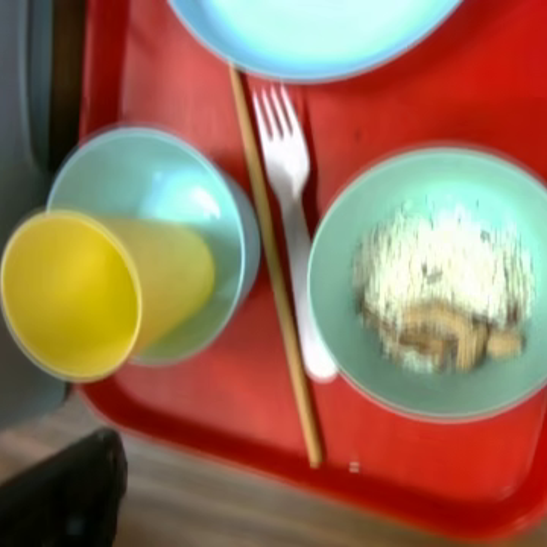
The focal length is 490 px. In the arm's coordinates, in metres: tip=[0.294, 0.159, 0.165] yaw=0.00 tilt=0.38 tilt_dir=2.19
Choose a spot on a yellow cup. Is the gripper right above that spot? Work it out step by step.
Yellow cup: pixel (105, 278)
Spot straight below the gripper: (414, 307)
Offset right in the image ≈ -0.154 m
Offset up in the image ≈ 0.013 m
Image right, in the arm's axes = (cos(yaw), sin(yaw)) = (cos(0.00), sin(0.00)) = (1.000, 0.000)
Image up, in the arm's axes = (-sin(yaw), cos(yaw)) = (0.000, 1.000)
Move = offset right * image right + offset up * image up = -0.154 * (1.000, 0.000) + 0.013 * (0.000, 1.000) = (-0.154, 0.013) m
New position = tip + move = (0.294, 0.159) + (-0.154, 0.013) = (0.140, 0.172) m
Distance to move = sqrt((-0.154)^2 + 0.013^2) = 0.155 m
Lined up (within 0.02 m)? 0.155 >= 0.02, so no
